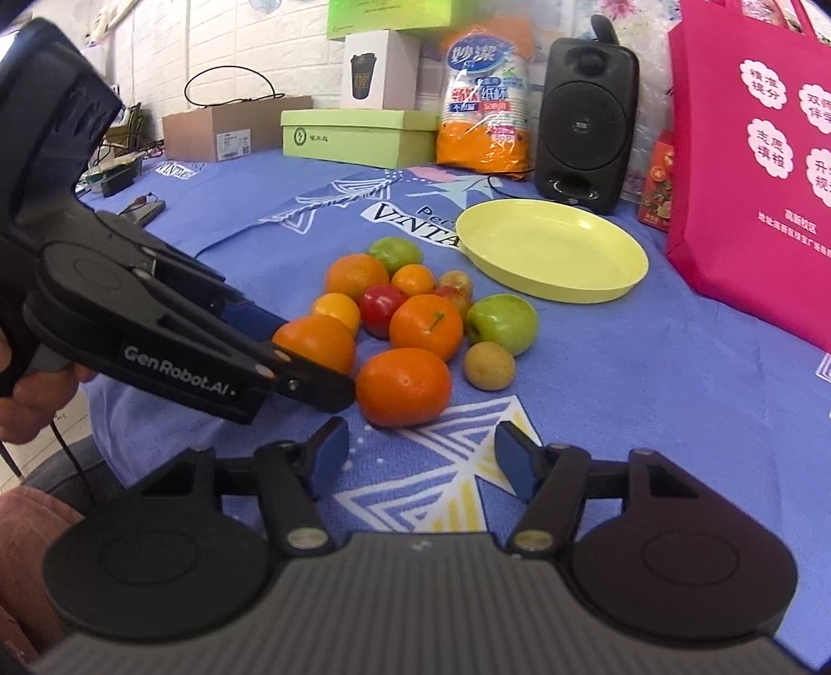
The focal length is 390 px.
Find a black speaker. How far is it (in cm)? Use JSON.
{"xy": [592, 78], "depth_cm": 36.7}
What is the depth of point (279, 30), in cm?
68.3
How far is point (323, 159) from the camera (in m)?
0.605
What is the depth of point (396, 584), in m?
0.047
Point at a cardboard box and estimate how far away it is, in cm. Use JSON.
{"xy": [379, 59], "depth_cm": 51.4}
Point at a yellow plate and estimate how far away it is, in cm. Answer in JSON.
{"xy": [544, 249], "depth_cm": 34.9}
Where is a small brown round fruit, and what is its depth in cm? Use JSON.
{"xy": [488, 364], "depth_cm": 19.3}
